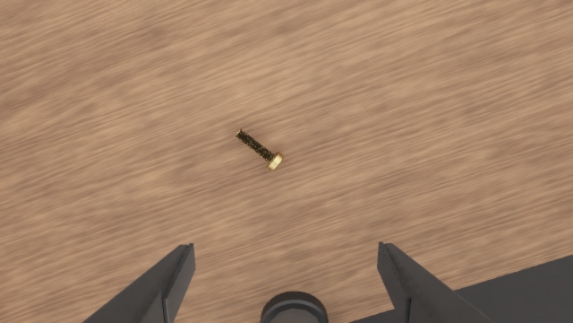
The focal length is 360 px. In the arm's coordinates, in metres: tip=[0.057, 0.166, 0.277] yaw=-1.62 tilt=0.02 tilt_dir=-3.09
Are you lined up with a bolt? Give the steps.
Bolt: pixel (260, 151)
Where the gripper would land: (285, 120)
Gap right in the image ≈ -0.026 m
Gap up in the image ≈ -0.031 m
Image right, in the arm's axes = (cos(yaw), sin(yaw)) = (cos(-1.62), sin(-1.62)) = (-0.049, -0.999)
Image up, in the arm's axes = (-sin(yaw), cos(yaw)) = (0.999, -0.049)
Move = gap right * image right + gap up * image up = -0.026 * (-0.049, -0.999) + (-0.031) * (0.999, -0.049) = (-0.030, 0.027) m
Goal = tip + move = (0.057, 0.166) + (-0.030, 0.027) = (0.027, 0.193) m
Length of the move = sqrt((-0.030)^2 + 0.027^2) = 0.040 m
Lined up (within 0.02 m)? 0.040 >= 0.02, so no
